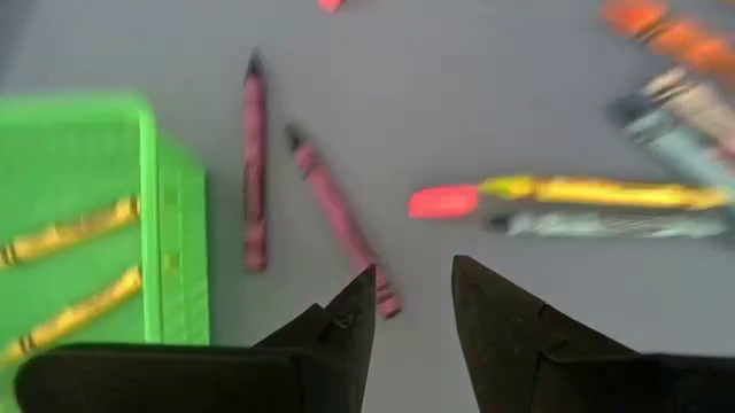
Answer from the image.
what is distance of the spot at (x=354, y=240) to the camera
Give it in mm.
155mm.
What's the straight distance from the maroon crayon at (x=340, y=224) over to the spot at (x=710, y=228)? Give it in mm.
152mm.
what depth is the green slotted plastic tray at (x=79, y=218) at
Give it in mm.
161mm.
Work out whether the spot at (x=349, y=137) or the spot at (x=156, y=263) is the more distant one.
The spot at (x=349, y=137).
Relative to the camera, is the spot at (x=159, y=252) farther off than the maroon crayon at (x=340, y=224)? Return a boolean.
False
